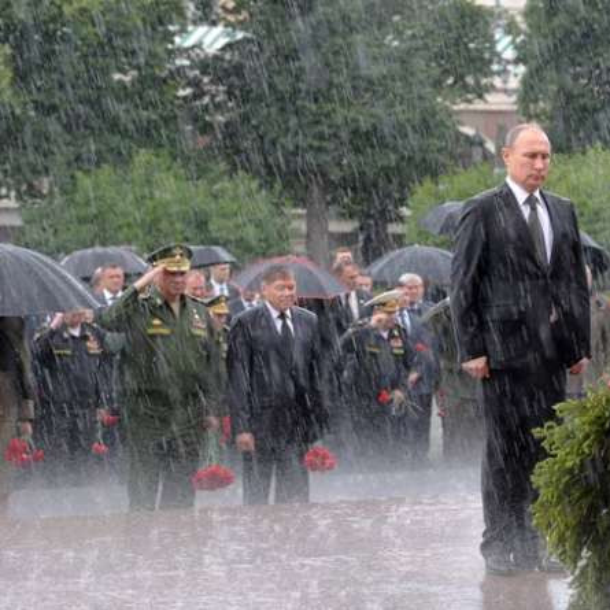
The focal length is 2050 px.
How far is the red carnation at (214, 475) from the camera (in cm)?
1127.3
